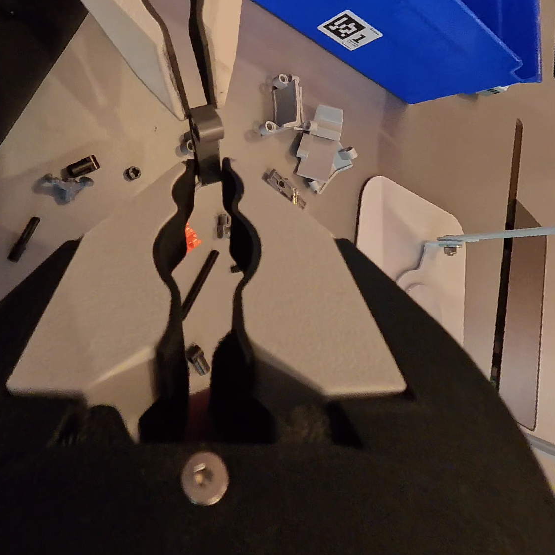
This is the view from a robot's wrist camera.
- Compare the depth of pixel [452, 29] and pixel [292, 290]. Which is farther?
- The farther one is pixel [452, 29].
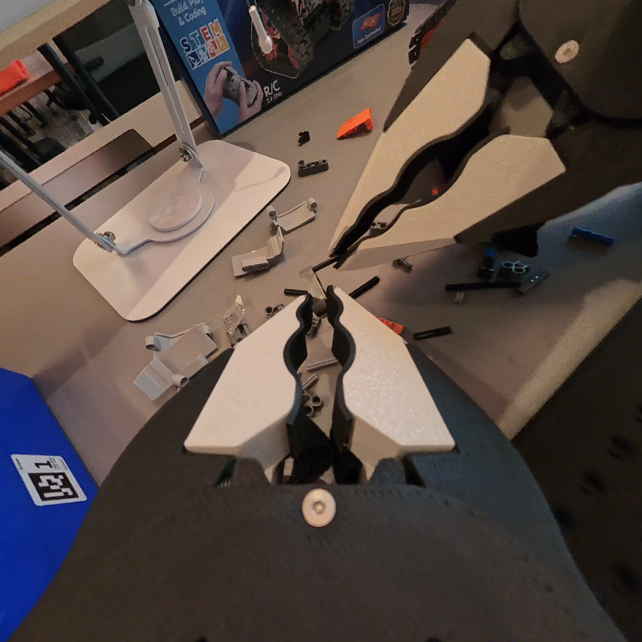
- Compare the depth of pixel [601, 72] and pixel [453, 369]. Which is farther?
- The farther one is pixel [453, 369].
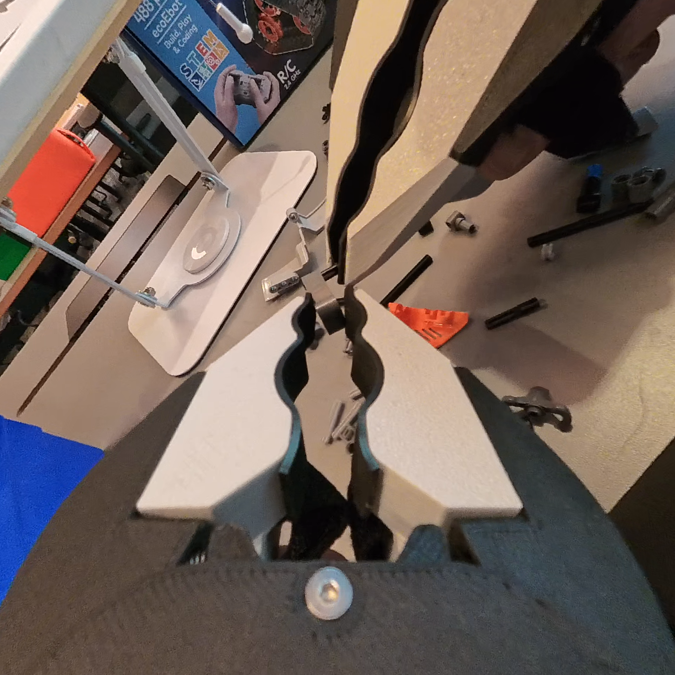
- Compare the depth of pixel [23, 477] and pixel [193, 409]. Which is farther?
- The farther one is pixel [23, 477].
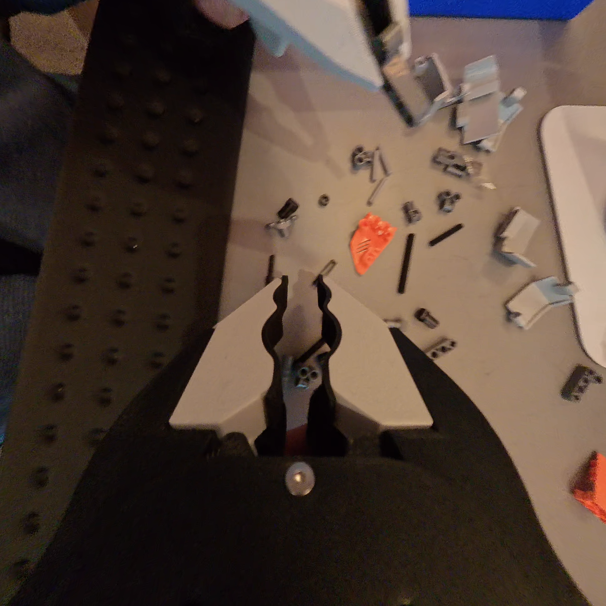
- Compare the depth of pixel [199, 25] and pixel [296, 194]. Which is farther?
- The farther one is pixel [296, 194].
